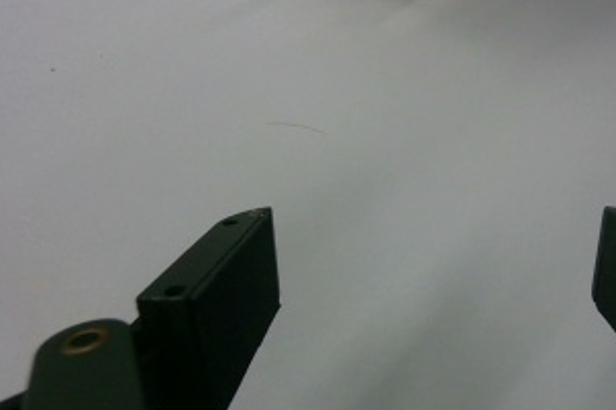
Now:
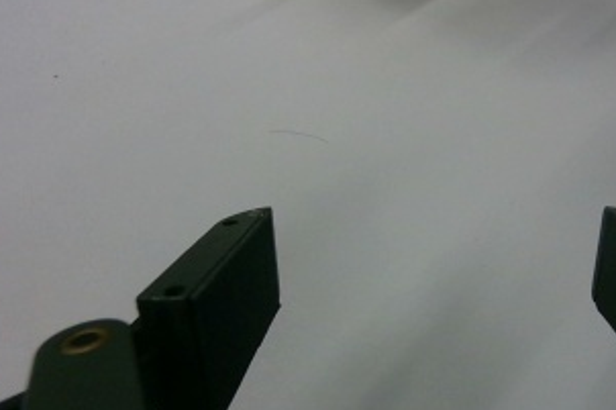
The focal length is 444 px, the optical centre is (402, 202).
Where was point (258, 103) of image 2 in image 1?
[255, 96]
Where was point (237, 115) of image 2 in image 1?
[234, 109]
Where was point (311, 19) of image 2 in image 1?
[308, 13]
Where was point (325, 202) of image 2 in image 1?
[322, 196]
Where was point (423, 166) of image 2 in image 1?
[420, 159]
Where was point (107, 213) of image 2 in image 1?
[105, 207]
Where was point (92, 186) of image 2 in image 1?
[90, 180]
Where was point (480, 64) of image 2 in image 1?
[477, 57]
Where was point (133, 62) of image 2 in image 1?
[130, 56]
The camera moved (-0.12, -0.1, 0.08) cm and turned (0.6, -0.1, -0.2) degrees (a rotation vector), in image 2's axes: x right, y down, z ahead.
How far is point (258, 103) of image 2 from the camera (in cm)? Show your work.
Match in image 1: (255, 96)
Lens distortion: small
With the camera's turn undone = (255, 96) rotated by (-0.6, 0.1, 0.2) degrees = (257, 100)
Parallax in y = 100 − 103 = -3 px, too small to triangulate
Estimated depth ≈ 24.4 cm
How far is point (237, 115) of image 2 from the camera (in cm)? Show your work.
Match in image 1: (234, 109)
Lens distortion: small
With the camera's turn undone = (234, 109) rotated by (-0.6, 0.1, 0.2) degrees = (236, 113)
Parallax in y = 113 − 115 = -2 px, too small to triangulate
Estimated depth ≈ 23.7 cm
